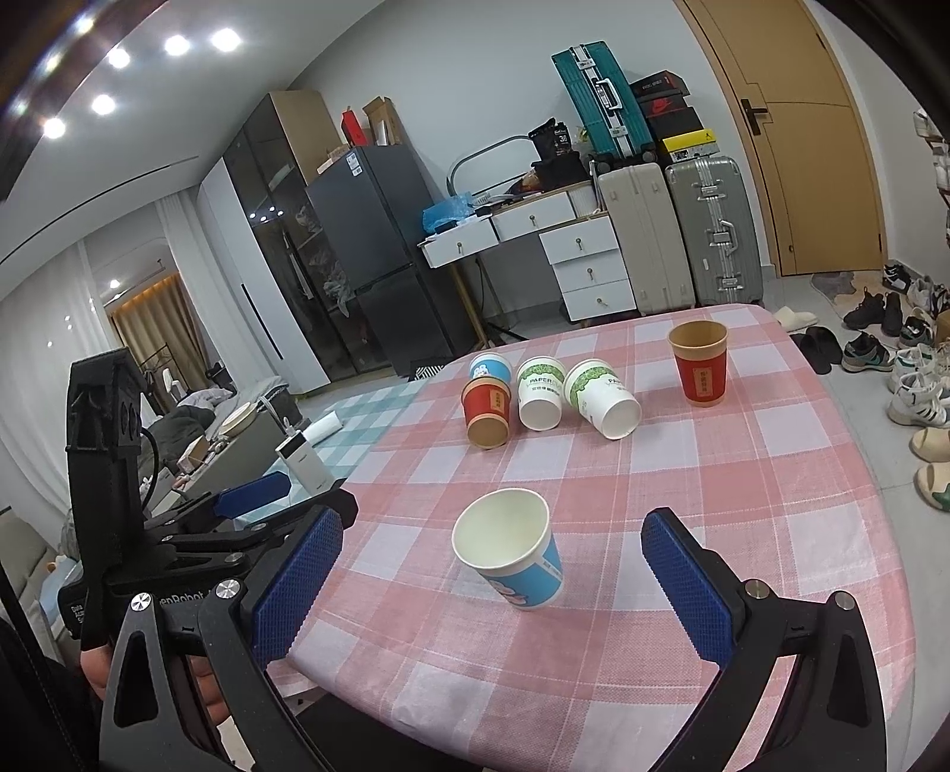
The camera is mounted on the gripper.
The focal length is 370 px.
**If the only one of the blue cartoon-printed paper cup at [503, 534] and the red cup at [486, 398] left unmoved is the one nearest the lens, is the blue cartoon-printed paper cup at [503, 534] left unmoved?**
yes

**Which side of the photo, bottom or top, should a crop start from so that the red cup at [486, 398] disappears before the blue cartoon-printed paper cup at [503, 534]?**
top

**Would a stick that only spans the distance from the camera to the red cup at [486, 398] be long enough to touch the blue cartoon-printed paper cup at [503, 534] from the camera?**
yes

